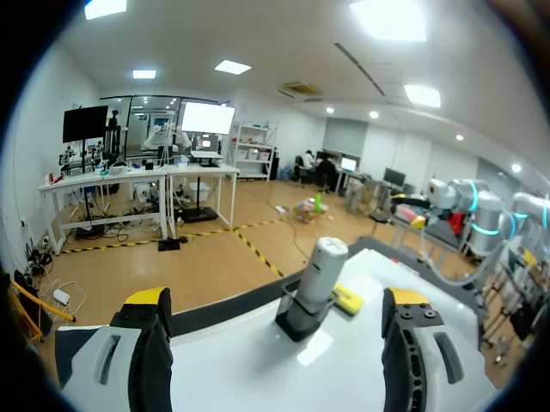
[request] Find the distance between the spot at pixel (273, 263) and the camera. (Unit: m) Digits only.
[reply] 1.762
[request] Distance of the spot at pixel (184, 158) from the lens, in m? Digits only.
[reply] 1.732
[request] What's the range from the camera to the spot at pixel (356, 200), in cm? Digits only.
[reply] 361.1
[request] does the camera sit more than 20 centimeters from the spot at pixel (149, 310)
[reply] No
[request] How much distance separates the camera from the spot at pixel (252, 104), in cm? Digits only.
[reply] 436.9
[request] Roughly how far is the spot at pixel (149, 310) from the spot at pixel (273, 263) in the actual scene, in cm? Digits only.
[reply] 175.1
